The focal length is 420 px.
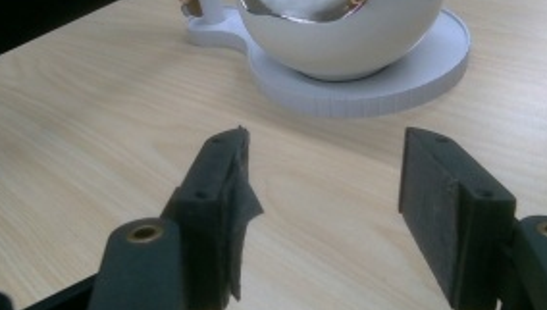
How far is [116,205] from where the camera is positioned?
0.25 meters

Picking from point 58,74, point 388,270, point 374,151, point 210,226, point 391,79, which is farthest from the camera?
point 58,74

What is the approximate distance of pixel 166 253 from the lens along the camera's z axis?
0.07m

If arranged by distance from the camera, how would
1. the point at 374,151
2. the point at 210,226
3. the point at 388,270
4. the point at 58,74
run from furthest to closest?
the point at 58,74 → the point at 374,151 → the point at 388,270 → the point at 210,226

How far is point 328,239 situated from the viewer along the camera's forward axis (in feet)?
0.67

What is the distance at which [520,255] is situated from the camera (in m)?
0.07

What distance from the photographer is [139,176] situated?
262 millimetres

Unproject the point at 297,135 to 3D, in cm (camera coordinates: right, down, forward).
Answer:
(1.6, -1.2, 26.5)

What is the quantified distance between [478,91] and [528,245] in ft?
0.77

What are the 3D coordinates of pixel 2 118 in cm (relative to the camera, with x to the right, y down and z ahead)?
(-21.7, -3.0, 34.1)

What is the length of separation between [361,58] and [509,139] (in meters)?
0.10

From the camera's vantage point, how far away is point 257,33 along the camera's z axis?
260mm

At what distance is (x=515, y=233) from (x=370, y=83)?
0.689 ft

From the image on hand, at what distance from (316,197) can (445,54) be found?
0.479ft

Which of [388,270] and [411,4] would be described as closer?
[388,270]

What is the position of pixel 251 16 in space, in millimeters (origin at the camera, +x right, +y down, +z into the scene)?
(-13, -85, 253)

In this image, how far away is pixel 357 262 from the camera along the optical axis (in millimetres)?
191

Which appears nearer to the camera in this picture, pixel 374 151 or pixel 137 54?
pixel 374 151

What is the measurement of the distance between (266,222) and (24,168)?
18.0cm

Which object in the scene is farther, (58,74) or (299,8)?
(58,74)

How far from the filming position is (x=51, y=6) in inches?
24.48

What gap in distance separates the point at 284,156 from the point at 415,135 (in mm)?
161

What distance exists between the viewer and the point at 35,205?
0.26 metres
